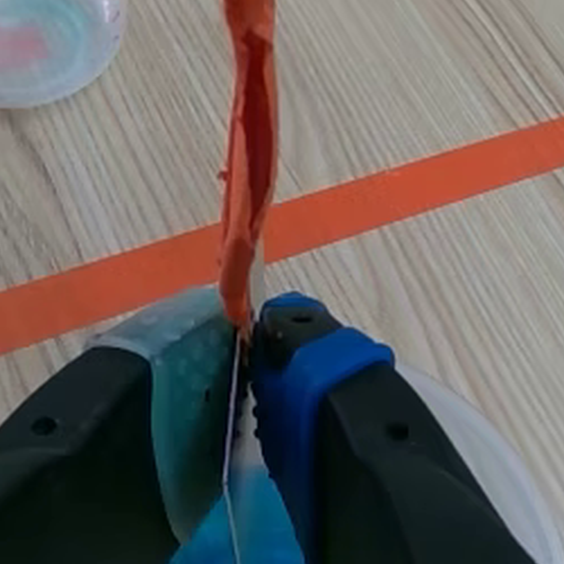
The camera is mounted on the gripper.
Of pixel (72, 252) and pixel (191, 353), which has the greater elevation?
pixel (191, 353)
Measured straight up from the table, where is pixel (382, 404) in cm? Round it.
16
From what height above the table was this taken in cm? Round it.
24
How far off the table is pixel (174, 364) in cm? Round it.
15
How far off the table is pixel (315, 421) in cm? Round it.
15
